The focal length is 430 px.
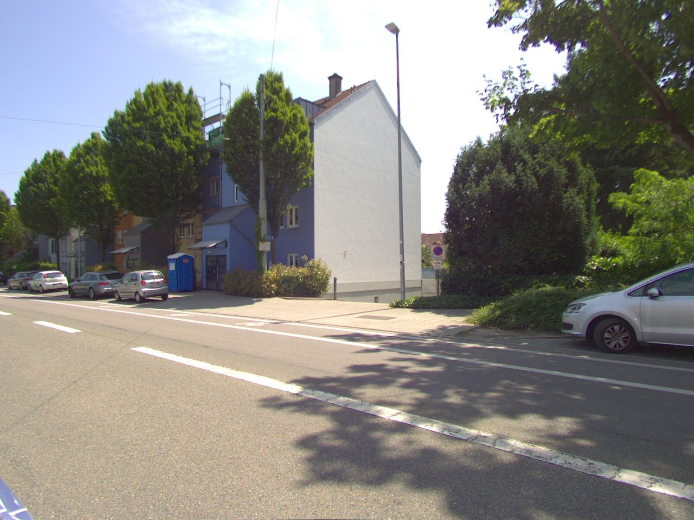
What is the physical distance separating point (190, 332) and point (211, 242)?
54.0ft

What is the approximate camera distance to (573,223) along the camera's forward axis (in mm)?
14261

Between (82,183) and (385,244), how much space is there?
24459 millimetres

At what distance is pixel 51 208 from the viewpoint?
3930cm

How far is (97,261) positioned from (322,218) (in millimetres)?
26909

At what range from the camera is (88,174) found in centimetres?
3316

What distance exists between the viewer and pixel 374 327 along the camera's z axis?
1159 cm

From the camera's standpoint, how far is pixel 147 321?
1216 cm

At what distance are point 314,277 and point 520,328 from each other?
13.5 m

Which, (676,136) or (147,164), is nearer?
(676,136)

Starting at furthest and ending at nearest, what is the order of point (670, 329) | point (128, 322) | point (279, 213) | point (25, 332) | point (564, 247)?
point (279, 213) → point (564, 247) → point (128, 322) → point (25, 332) → point (670, 329)

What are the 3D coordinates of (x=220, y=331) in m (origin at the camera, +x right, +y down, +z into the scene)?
(-3.00, 1.65, 10.14)

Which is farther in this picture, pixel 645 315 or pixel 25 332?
pixel 25 332

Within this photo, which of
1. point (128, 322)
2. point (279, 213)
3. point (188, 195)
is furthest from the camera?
point (188, 195)

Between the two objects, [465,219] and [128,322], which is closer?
[128,322]

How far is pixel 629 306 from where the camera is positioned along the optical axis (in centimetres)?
784

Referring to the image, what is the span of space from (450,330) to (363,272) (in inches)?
647

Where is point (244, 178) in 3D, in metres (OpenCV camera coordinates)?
(-5.21, -4.04, 21.83)

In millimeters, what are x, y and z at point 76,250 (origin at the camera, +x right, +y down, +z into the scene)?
(-25668, -836, 39939)

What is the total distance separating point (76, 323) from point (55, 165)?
39.0 meters

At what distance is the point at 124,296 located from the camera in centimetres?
2108

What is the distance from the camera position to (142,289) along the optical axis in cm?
2008

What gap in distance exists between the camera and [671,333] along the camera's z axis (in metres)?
7.44
